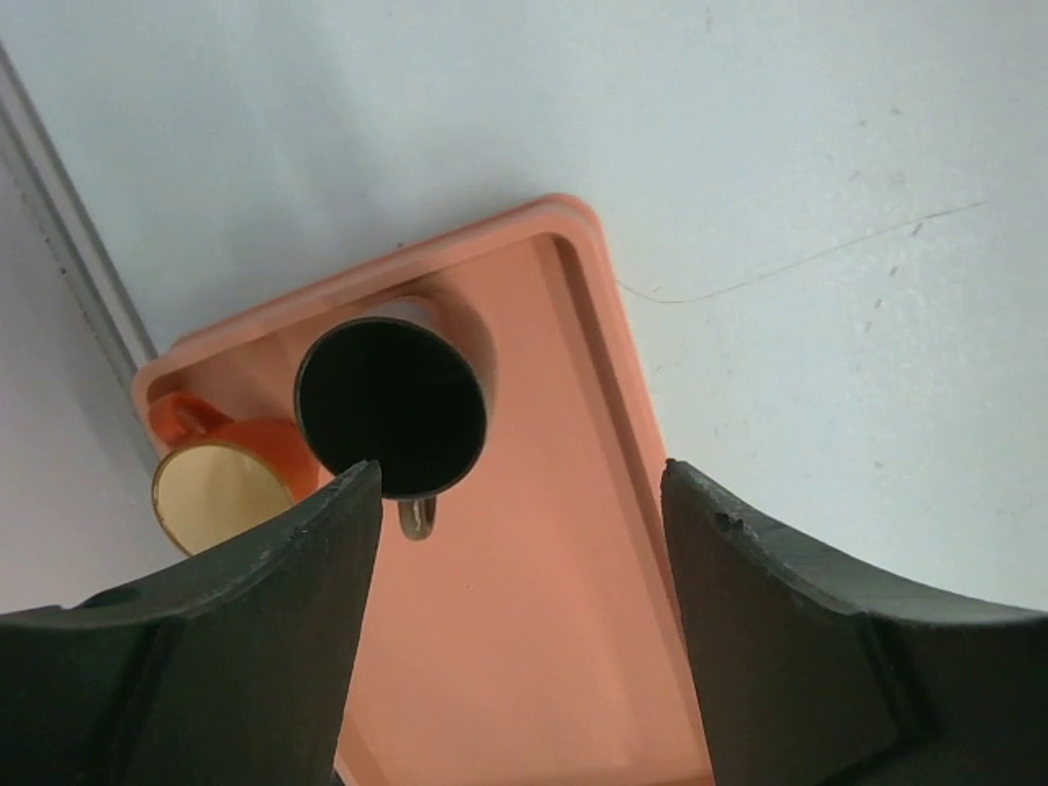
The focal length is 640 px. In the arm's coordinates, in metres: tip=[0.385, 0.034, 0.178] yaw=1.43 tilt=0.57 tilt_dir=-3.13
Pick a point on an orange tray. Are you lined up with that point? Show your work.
Orange tray: at (521, 662)
Going straight down, the gripper lands at: (558, 335)
Error right in the image ≈ -0.020 m
Error up in the image ≈ -0.188 m
Image right, in the arm's axes = (cos(yaw), sin(yaw)) = (cos(1.43), sin(1.43)) = (0.140, 0.990)
Image up, in the arm's axes = (-sin(yaw), cos(yaw)) = (-0.990, 0.140)
Move = error right × image right + error up × image up = -0.020 × (0.140, 0.990) + (-0.188) × (-0.990, 0.140) = (0.183, -0.046) m
Target = tip + move = (0.385, 0.034) + (0.183, -0.046) = (0.568, -0.012) m
Length of the move = √(0.183² + (-0.046)²) = 0.189 m
Lined up (within 0.02 m)? 0.189 ≥ 0.02, so no
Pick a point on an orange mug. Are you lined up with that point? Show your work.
Orange mug: at (231, 474)
Going straight down, the gripper lands at: (558, 335)
Error right in the image ≈ -0.133 m
Error up in the image ≈ -0.047 m
Image right, in the arm's axes = (cos(yaw), sin(yaw)) = (cos(1.43), sin(1.43)) = (0.140, 0.990)
Image up, in the arm's axes = (-sin(yaw), cos(yaw)) = (-0.990, 0.140)
Move = error right × image right + error up × image up = -0.133 × (0.140, 0.990) + (-0.047) × (-0.990, 0.140) = (0.028, -0.138) m
Target = tip + move = (0.385, 0.034) + (0.028, -0.138) = (0.413, -0.104) m
Length of the move = √(0.028² + (-0.138)²) = 0.141 m
Lined up (within 0.02 m)? 0.141 ≥ 0.02, so no
